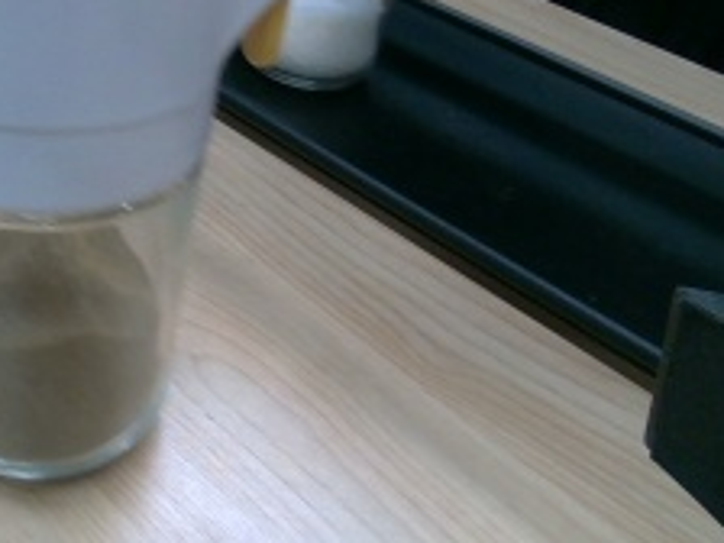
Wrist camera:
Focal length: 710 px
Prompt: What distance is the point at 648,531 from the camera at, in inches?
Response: 7.7in or so.

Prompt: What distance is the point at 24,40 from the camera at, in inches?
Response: 3.3in or so.

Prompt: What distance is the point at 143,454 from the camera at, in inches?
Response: 6.6in or so.

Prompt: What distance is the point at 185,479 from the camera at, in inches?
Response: 6.5in or so.

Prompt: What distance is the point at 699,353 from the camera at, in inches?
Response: 3.5in or so.

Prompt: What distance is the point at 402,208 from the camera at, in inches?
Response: 10.2in or so.

